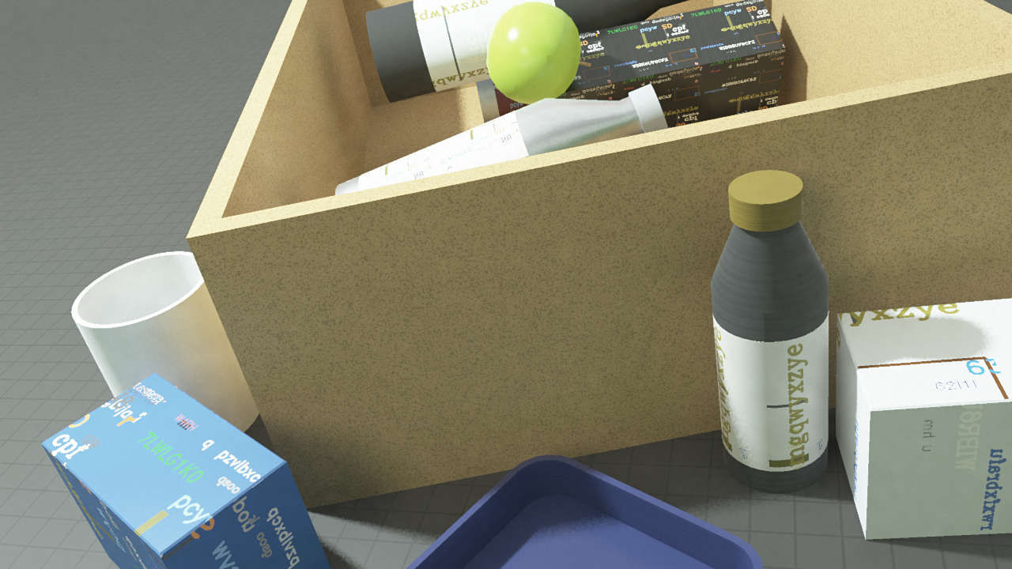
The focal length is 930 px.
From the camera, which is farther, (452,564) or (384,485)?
(384,485)

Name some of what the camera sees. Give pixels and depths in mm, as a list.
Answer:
- mug (164, 335): 509 mm
- bottle (772, 338): 398 mm

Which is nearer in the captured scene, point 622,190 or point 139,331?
point 622,190

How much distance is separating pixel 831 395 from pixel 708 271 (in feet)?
0.36

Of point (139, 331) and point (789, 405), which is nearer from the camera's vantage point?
point (789, 405)

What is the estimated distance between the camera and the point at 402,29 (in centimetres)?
74.1

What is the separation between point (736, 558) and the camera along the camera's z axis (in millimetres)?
398

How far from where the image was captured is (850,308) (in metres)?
0.46

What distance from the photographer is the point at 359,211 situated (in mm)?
409

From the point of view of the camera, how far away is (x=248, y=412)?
0.57m

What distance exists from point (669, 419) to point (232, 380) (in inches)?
10.09

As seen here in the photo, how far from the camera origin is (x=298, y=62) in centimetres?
65.8

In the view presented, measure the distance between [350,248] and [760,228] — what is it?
0.18m

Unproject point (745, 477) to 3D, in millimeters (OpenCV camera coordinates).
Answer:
(117, 94, 452)

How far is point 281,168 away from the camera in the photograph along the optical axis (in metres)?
0.55

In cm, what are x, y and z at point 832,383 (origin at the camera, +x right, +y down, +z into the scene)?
(16.9, 5.1, 48.1)

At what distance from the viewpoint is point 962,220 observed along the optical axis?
1.429ft

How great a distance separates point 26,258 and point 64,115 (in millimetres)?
418
